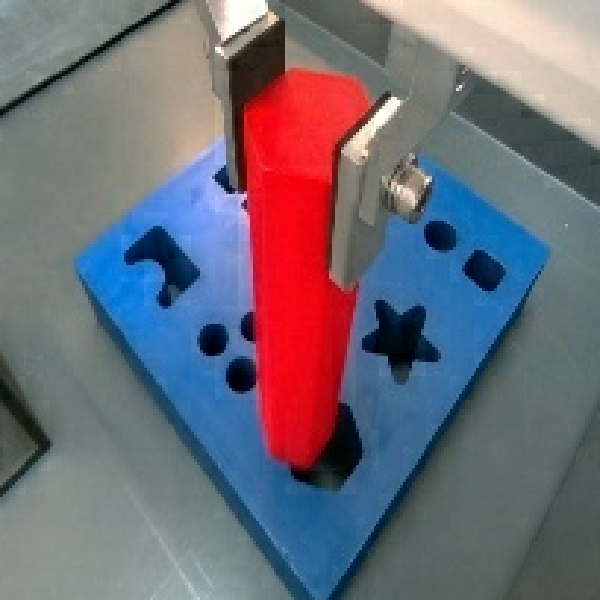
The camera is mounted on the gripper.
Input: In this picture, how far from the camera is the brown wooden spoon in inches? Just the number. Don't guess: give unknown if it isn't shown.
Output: unknown
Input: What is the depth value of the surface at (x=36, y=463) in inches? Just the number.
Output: 11.3
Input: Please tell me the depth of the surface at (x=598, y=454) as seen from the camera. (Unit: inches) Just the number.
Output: 11.0
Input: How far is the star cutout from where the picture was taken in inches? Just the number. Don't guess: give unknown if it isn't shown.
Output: 12.2
